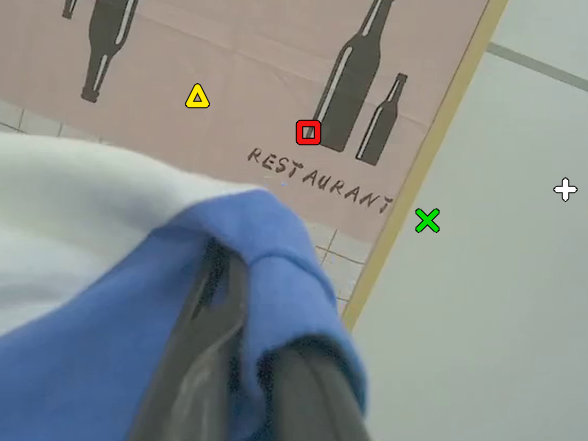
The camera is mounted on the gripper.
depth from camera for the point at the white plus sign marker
Around 80.4 centimetres.

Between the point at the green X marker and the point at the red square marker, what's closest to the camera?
The point at the red square marker.

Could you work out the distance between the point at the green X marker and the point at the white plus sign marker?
Around 19.8 centimetres.

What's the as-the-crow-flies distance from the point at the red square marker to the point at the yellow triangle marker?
Around 13.3 centimetres.

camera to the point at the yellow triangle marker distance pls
Around 57.8 centimetres.

